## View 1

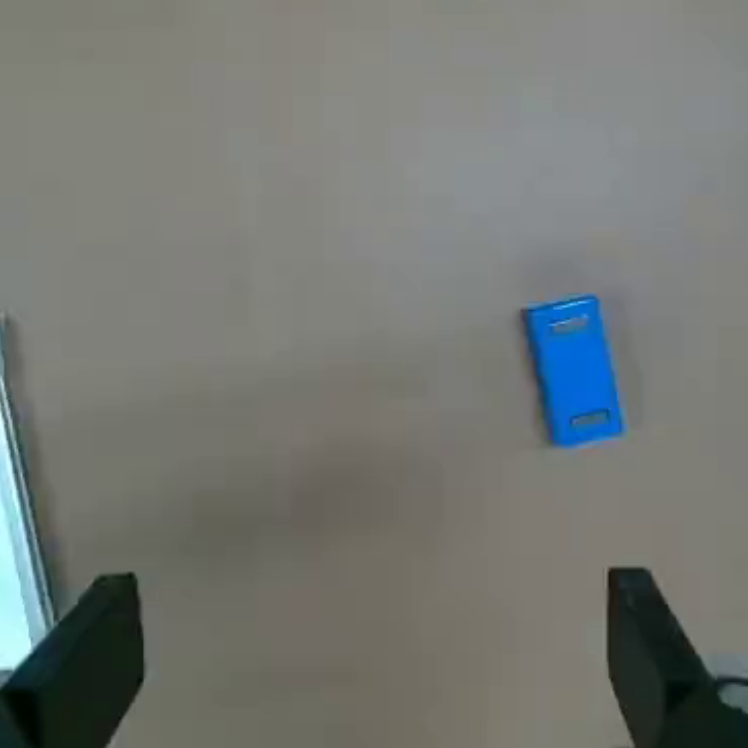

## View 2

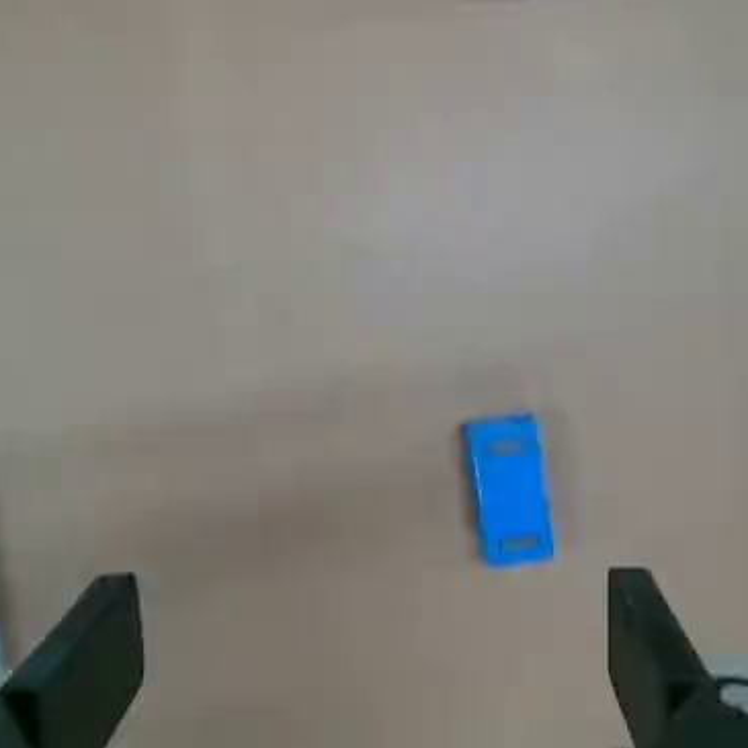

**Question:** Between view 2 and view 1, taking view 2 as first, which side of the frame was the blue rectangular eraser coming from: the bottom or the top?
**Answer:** the bottom

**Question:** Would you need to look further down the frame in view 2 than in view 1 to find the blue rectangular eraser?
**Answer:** yes

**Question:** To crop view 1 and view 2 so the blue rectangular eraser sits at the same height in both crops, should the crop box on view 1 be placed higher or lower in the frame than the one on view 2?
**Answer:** higher

